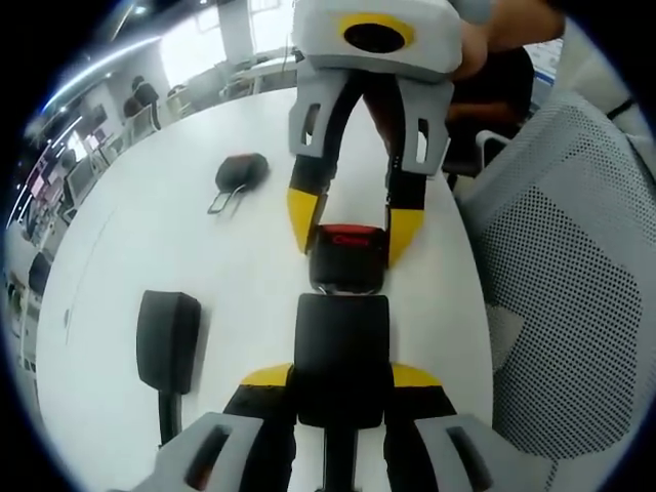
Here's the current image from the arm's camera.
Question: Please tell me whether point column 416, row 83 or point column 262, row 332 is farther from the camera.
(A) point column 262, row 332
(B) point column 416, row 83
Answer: (A) point column 262, row 332

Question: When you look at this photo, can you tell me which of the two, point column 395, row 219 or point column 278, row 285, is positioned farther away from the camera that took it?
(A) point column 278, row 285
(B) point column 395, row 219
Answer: (A) point column 278, row 285

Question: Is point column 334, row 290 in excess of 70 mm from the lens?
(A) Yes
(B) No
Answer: (A) Yes

